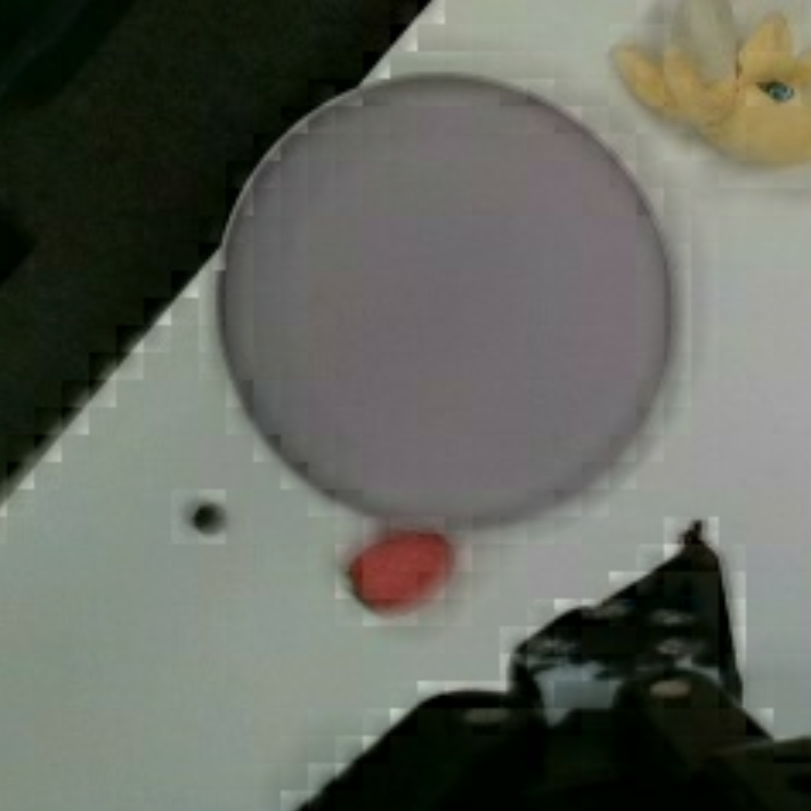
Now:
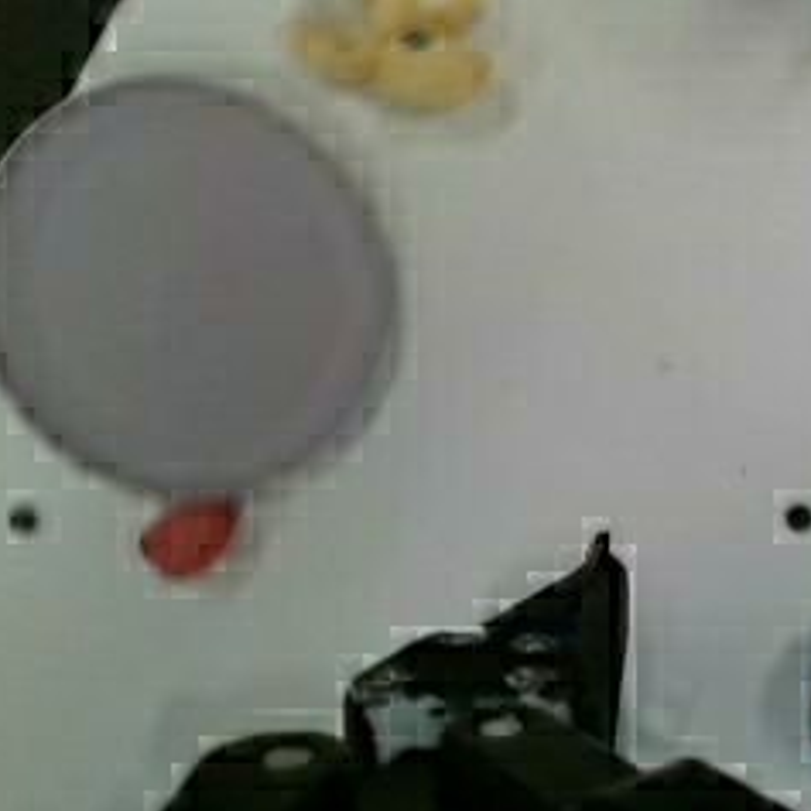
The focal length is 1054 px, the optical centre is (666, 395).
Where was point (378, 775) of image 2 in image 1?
on the gripper
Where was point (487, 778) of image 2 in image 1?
on the gripper
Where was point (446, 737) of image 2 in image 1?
on the gripper
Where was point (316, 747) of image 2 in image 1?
on the gripper
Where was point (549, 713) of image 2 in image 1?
on the gripper
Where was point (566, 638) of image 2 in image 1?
on the gripper
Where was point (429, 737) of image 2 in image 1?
on the gripper
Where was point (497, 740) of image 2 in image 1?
on the gripper
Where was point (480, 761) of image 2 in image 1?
on the gripper
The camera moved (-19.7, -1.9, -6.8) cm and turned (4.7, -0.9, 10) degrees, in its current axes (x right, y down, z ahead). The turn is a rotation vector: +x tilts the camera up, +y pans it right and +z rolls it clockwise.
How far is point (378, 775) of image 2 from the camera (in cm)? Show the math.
In image 1: it moves with the camera, so can't triangulate
Depth by eye ≈ 10.1 cm
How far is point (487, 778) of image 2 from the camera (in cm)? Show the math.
In image 1: it moves with the camera, so can't triangulate
Depth by eye ≈ 9.4 cm
